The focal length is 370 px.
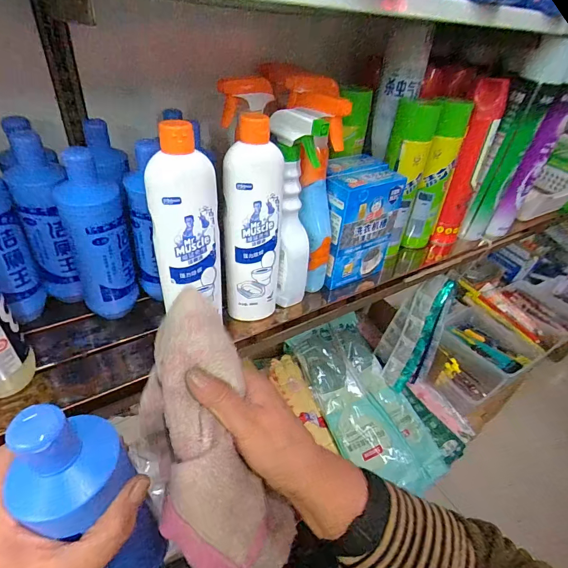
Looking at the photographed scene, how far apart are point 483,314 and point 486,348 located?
0.470 feet

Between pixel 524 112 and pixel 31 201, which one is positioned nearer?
pixel 31 201

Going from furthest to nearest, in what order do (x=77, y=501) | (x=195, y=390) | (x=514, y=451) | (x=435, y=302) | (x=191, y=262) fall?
(x=514, y=451), (x=435, y=302), (x=191, y=262), (x=195, y=390), (x=77, y=501)

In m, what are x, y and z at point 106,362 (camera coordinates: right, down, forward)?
(-0.206, 0.092, 0.426)

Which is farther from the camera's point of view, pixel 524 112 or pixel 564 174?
pixel 564 174

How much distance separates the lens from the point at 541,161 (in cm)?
63.6

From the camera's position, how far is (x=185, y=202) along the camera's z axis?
0.358 metres

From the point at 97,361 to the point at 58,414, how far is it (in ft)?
0.795

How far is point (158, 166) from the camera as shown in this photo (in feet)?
1.116

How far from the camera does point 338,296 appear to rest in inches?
22.63

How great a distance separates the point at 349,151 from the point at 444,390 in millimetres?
772

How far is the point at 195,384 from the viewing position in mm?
286

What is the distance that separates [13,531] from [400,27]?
67.0cm

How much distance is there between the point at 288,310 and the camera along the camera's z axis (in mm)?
522

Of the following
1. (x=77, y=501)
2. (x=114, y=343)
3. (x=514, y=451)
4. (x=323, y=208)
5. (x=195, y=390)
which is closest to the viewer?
(x=77, y=501)

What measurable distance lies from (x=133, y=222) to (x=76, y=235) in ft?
0.203

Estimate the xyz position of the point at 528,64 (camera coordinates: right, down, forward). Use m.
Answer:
(0.370, -0.332, 0.554)

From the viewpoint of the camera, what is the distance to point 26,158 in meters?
0.387

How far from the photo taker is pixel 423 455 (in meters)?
0.865

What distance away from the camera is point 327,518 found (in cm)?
28.6

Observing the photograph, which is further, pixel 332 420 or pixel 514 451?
pixel 514 451

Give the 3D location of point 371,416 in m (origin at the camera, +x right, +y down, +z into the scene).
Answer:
(0.212, 0.322, 0.888)

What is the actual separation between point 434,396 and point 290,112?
0.907 meters
